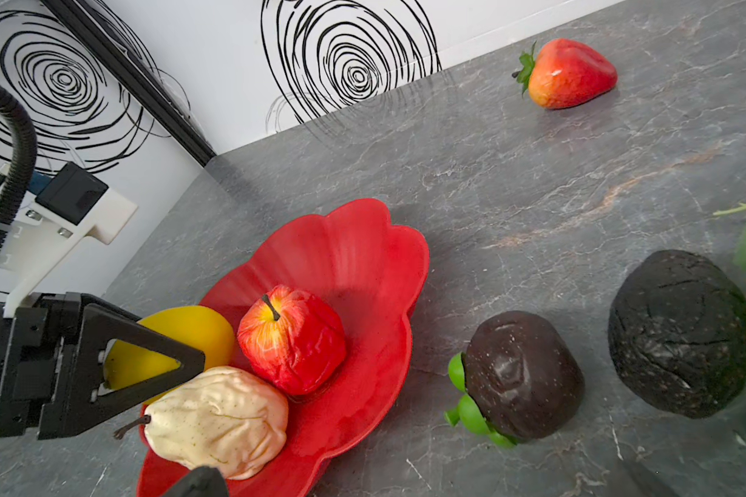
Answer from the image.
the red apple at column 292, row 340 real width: 0.07 meters.
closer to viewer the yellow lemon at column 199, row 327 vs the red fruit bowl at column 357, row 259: The yellow lemon.
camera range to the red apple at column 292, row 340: 0.27 meters.
